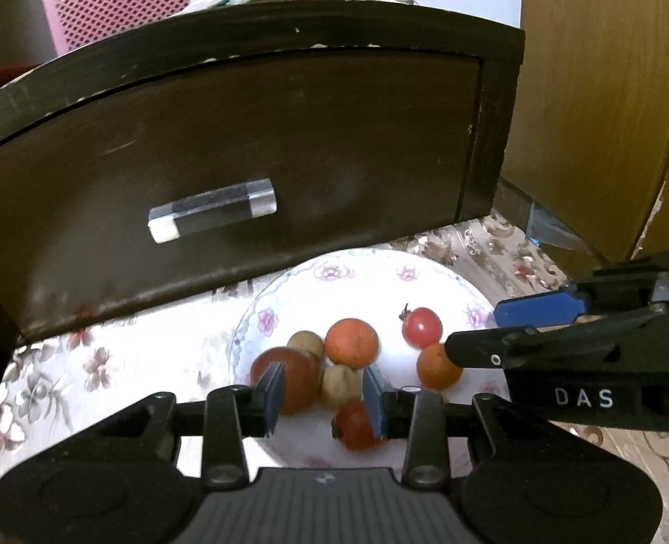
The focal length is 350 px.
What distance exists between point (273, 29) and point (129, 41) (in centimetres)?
8.6

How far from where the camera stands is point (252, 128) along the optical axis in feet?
0.684

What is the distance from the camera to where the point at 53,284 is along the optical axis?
0.696ft

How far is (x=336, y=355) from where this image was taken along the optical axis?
211mm

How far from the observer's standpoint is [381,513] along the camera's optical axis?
47mm

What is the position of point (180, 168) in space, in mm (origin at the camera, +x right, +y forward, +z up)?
(-102, 207, 70)

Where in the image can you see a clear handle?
(211, 211)

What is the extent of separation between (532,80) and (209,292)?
0.826 meters

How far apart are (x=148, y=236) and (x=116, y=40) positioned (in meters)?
0.143

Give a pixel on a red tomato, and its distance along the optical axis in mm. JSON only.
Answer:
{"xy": [421, 326], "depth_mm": 221}

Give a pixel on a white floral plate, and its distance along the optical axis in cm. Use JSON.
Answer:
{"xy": [368, 261], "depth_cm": 26.7}

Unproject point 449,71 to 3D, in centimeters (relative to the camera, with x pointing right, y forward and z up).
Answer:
(8.9, 22.4, 15.6)

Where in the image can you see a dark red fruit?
(289, 378)

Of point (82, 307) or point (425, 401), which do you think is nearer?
point (425, 401)

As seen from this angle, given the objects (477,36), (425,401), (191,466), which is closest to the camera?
(425,401)

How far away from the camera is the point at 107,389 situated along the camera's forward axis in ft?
0.692

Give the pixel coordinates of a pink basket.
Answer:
(105, 7)

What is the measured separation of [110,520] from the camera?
0.122 ft

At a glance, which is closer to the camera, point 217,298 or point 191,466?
point 191,466

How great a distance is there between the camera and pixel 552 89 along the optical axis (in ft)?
1.903

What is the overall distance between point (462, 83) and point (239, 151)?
0.597 feet

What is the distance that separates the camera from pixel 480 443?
7.5cm
